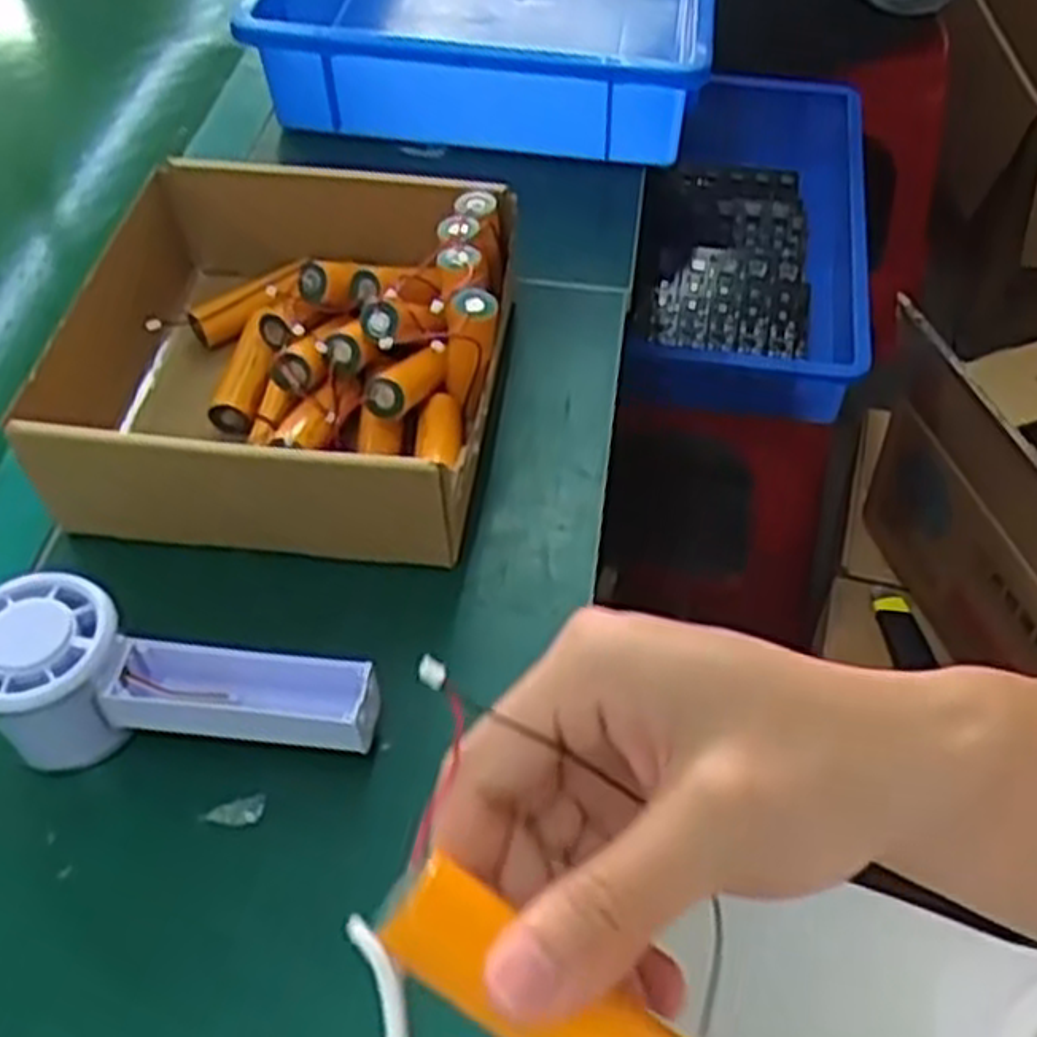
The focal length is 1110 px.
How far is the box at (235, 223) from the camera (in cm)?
54.0
